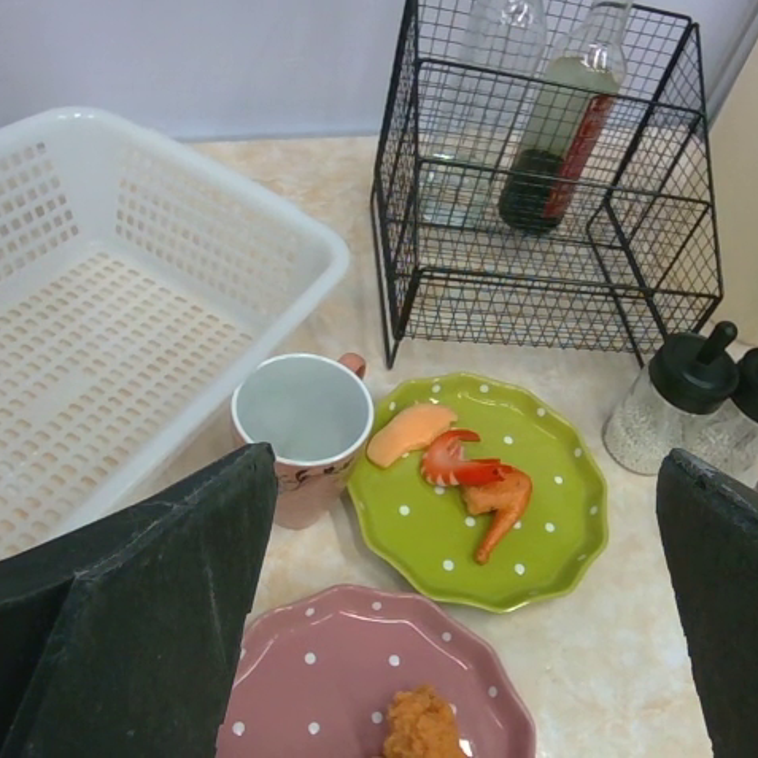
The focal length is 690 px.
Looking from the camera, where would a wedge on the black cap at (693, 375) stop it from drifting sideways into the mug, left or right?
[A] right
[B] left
[B] left

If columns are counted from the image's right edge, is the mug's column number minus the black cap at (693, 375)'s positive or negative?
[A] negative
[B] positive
[B] positive

